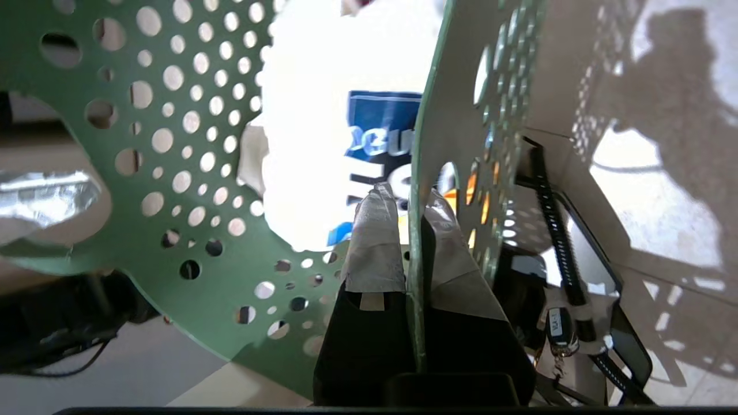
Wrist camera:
Tell me whether the point at (149, 50) is closer to the camera than the point at (695, 308).
(A) Yes (B) No
(A)
Tell me whether the point at (630, 382) is closer to the camera than the point at (688, 310).
(A) Yes (B) No
(A)
Tell me how far it is between the point at (688, 310) and the point at (553, 143).
(A) 121 mm (B) 213 mm (C) 375 mm
(C)
How far off is the point at (553, 143) from whoever took this picture?
(A) 1052 mm (B) 706 mm
(B)
Any idea how far the point at (630, 382) is from the point at (695, 308)?
(A) 65 mm (B) 266 mm (C) 132 mm (D) 536 mm
(B)
is the point at (594, 161) further away than 1500 mm from cam
(A) No (B) Yes
(A)
How far apart are the point at (594, 161) and the point at (149, 50) in real space, point to point?
(A) 713 mm (B) 403 mm (C) 227 mm
(A)
Need depth of the point at (677, 302) from the camera.
(A) 414 mm (B) 165 mm (C) 262 mm (D) 656 mm
(D)
